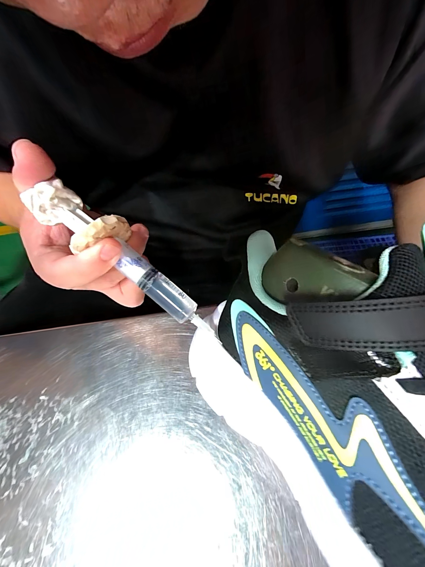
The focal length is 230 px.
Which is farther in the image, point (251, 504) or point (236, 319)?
point (251, 504)

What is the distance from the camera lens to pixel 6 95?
0.17 meters

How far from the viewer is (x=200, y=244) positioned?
277 millimetres

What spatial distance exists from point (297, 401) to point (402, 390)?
0.142 feet

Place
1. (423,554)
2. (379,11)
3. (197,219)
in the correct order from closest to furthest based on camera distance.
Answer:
(423,554) → (379,11) → (197,219)

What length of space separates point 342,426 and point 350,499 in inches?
1.09

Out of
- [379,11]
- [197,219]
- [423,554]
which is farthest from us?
[197,219]

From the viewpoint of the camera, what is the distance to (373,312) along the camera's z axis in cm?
10.3

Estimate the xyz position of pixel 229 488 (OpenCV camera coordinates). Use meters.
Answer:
(0.012, 0.148, 0.167)

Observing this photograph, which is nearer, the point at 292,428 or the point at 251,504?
the point at 292,428

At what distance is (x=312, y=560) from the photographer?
149 millimetres

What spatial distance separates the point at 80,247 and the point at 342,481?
0.17m

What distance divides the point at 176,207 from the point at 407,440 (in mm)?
255

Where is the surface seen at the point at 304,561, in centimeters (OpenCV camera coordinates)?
(5.9, 17.9, 14.9)

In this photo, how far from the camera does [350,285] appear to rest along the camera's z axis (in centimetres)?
10.8

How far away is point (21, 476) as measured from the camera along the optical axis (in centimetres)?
17.3

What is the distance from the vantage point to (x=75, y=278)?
0.435 ft

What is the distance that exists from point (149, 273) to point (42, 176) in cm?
7.9

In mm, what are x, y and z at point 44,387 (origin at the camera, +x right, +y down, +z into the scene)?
(-146, 90, 201)

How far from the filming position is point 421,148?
20.3cm

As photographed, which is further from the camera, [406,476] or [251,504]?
[251,504]

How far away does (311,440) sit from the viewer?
10.9 centimetres

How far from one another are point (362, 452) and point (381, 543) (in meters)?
0.03
